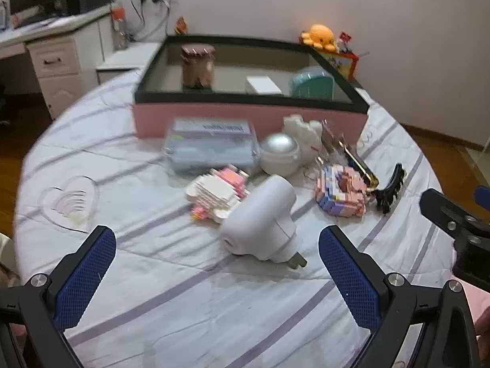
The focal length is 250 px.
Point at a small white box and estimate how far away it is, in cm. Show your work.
Location: (262, 85)
Edges: (246, 84), (276, 84)
Size in pixels = 276 - 246 = 30 px
Physical size ~ 4.4 cm
Depth = focal length * physical size / size in pixels = 250 * 4.4 / 30 = 36.7 cm
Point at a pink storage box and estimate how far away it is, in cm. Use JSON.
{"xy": [248, 121], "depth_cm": 26.1}
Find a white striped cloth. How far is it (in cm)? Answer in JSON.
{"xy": [205, 325], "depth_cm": 13.7}
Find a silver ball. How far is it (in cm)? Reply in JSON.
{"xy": [278, 148], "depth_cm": 22.9}
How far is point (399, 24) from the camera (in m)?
1.114
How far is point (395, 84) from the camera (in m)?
1.411
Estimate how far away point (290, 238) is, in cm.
15.9
